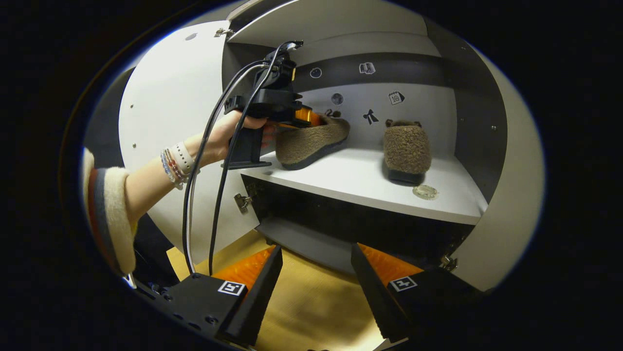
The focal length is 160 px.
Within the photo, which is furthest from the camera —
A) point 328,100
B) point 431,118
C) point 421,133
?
point 328,100

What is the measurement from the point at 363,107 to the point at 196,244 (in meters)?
0.598

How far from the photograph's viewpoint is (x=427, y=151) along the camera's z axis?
6.20 inches

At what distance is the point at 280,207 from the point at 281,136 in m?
0.301

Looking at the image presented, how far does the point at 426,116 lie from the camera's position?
288mm

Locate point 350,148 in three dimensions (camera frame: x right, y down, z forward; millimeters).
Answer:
(100, -93, 400)

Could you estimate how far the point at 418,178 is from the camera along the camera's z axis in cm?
17.1

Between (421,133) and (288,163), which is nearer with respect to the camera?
(421,133)

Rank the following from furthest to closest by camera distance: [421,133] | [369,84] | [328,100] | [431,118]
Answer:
[328,100] → [369,84] → [431,118] → [421,133]

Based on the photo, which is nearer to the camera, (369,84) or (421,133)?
(421,133)

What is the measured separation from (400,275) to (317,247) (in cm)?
28.0

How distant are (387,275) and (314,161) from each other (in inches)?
10.83

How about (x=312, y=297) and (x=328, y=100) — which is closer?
(x=312, y=297)

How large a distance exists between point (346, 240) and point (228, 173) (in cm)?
33.1

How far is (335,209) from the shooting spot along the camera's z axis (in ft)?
1.484

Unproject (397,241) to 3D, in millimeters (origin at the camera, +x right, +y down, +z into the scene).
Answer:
(200, 164, 299)

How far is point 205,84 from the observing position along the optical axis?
0.715ft

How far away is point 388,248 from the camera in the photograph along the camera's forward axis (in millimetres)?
286

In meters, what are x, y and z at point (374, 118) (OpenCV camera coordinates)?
(0.171, -0.193, 0.376)

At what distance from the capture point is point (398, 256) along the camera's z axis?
0.844 feet

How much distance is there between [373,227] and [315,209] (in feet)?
0.602

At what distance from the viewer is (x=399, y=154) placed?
17.0cm

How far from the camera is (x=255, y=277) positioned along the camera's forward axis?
8.4 centimetres
